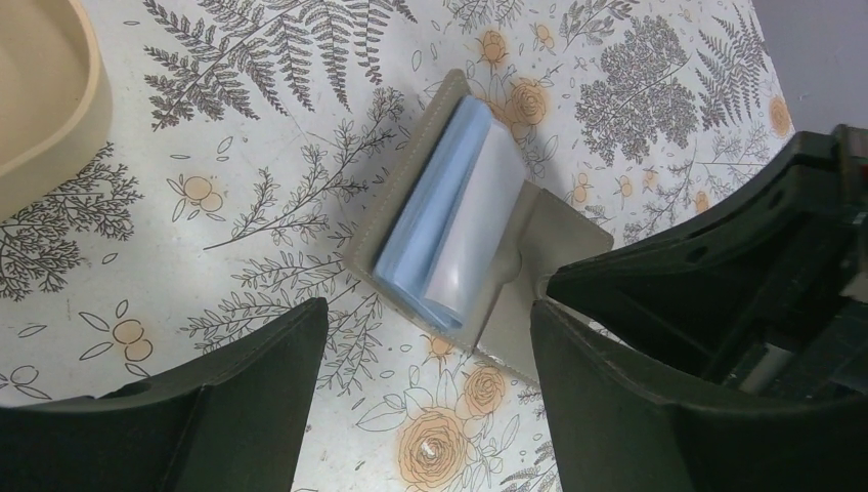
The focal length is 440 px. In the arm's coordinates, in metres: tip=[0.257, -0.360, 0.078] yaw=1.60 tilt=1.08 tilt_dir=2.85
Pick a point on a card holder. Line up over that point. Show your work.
Card holder: pixel (553, 238)
Going straight down, the gripper lands at: (358, 305)
Error right in the picture ≈ 0.109 m
Error up in the picture ≈ 0.039 m
Picture right, in the arm's axes = (cos(yaw), sin(yaw)) = (cos(1.60), sin(1.60)) = (-0.029, 1.000)
Picture up, in the arm's axes = (-sin(yaw), cos(yaw)) = (-1.000, -0.029)
Move = error right × picture right + error up × picture up = 0.109 × (-0.029, 1.000) + 0.039 × (-1.000, -0.029) = (-0.042, 0.108) m
Goal = tip + move = (0.257, -0.360) + (-0.042, 0.108) = (0.215, -0.252) m
Length of the move = √((-0.042)² + 0.108²) = 0.116 m
Lined up before moving (within 0.02 m)? 0.116 ≥ 0.02, so no
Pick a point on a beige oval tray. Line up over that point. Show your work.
Beige oval tray: pixel (55, 94)
Going straight down, the gripper lands at: (358, 305)
Error right in the picture ≈ -0.119 m
Error up in the picture ≈ 0.077 m
Picture right, in the arm's axes = (cos(yaw), sin(yaw)) = (cos(1.60), sin(1.60)) = (-0.029, 1.000)
Picture up, in the arm's axes = (-sin(yaw), cos(yaw)) = (-1.000, -0.029)
Move = error right × picture right + error up × picture up = -0.119 × (-0.029, 1.000) + 0.077 × (-1.000, -0.029) = (-0.074, -0.121) m
Goal = tip + move = (0.257, -0.360) + (-0.074, -0.121) = (0.183, -0.481) m
Length of the move = √((-0.074)² + (-0.121)²) = 0.142 m
Lined up before moving (within 0.02 m)? 0.142 ≥ 0.02, so no
